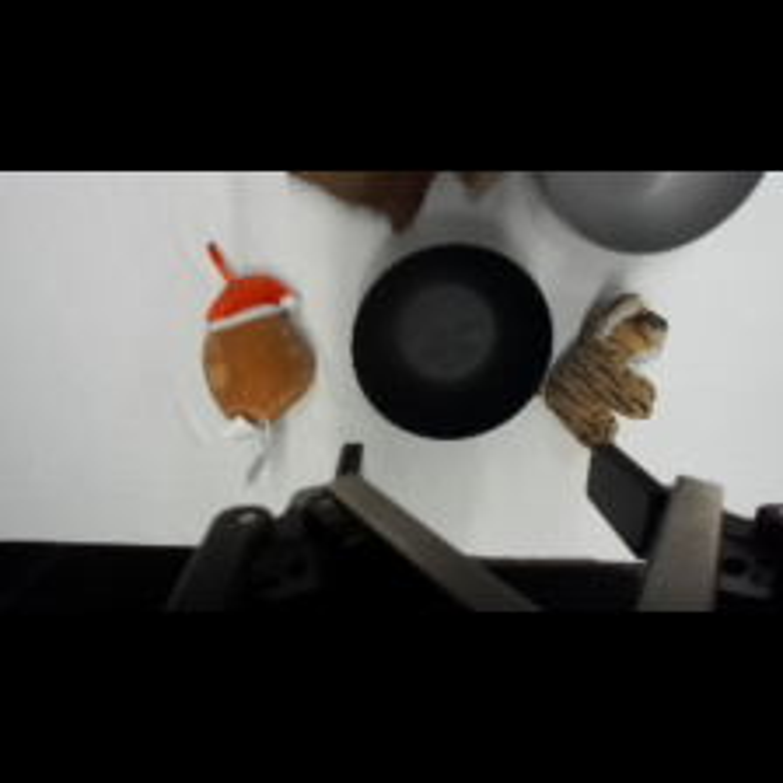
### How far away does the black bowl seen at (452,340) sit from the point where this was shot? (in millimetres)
426 mm

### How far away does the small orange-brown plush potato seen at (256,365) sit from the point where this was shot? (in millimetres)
363 mm

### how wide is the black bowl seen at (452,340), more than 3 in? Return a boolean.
true

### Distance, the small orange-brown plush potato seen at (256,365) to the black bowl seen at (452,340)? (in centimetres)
19.0 cm

